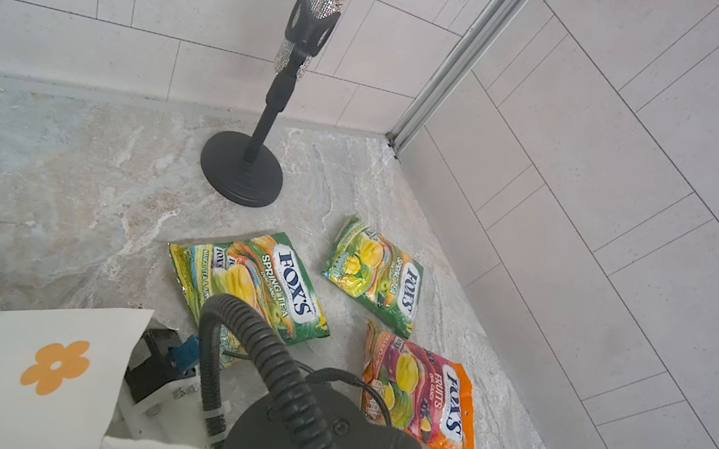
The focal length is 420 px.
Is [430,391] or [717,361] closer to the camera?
[430,391]

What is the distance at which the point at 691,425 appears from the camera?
21.91 inches

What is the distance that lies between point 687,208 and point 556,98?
22.4 centimetres

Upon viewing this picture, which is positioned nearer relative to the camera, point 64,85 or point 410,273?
point 64,85

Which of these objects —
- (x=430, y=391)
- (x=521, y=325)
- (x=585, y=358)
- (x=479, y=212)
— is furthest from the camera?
(x=479, y=212)

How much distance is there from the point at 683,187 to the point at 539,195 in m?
0.174

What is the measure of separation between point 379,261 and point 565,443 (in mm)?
413

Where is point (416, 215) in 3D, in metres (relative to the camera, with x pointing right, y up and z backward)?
(0.093, 0.009, -0.727)

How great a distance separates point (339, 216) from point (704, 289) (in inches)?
18.47

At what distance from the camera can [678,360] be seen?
56.8 cm

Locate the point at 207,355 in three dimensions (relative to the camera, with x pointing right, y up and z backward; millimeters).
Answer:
(-58, -47, -147)

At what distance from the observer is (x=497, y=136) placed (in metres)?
0.744

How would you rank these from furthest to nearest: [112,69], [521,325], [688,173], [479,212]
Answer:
[479,212], [521,325], [688,173], [112,69]

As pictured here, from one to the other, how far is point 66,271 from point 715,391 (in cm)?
75.2

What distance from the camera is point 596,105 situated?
642mm

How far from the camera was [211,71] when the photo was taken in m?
0.581

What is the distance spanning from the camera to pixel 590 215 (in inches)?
25.37

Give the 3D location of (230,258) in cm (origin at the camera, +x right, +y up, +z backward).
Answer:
(-13.9, -3.6, -43.1)

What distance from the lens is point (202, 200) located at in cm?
48.9

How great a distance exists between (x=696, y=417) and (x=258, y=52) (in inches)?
28.84

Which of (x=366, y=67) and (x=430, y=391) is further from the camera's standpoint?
(x=366, y=67)

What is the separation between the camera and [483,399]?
1.886 feet

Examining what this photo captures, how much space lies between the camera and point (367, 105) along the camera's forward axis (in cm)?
78.0
